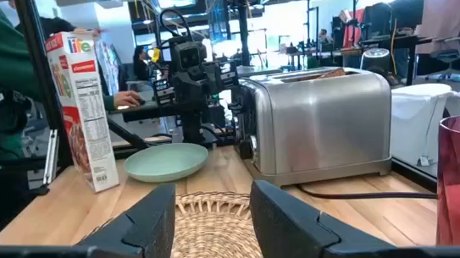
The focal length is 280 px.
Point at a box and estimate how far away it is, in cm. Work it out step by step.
Location: (69, 46)
Edge pixels: (67, 33), (96, 191)
Span in pixels = sqrt((96 - 67)**2 + (191 - 33)**2) = 161 px
Real span ~ 31.3 cm
Distance = focal length * real span / span in pixels = 280 * 31.3 / 161 = 54.4 cm
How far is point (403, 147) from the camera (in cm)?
230.6
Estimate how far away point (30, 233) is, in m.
0.458
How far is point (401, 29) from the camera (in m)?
4.131
